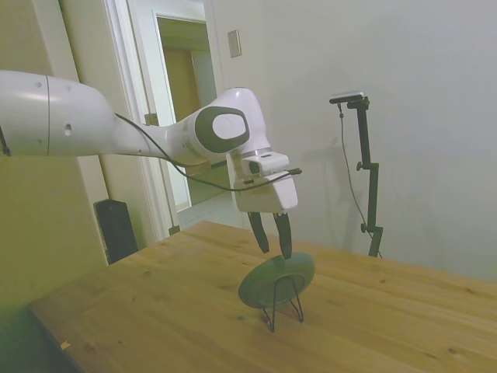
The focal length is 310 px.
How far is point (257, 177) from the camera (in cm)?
58.5
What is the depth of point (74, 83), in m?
0.41
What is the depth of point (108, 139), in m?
0.45
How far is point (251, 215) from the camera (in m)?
0.69
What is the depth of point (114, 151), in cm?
51.2
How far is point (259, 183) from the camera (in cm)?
60.3
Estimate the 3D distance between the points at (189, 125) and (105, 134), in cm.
15.2
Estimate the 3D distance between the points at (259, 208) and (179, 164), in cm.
19.1
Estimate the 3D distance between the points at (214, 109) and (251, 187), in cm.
18.5
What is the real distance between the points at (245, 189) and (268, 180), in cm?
12.1
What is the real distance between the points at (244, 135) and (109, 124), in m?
0.23
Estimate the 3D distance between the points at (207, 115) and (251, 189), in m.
0.19
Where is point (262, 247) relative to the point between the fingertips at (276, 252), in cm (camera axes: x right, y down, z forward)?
-2.8, -0.4, 3.1
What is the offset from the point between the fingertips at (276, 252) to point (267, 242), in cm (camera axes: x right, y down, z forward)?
-1.8, -1.5, 3.7
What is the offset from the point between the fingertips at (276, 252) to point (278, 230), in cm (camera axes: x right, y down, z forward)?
-0.2, -5.4, -5.2
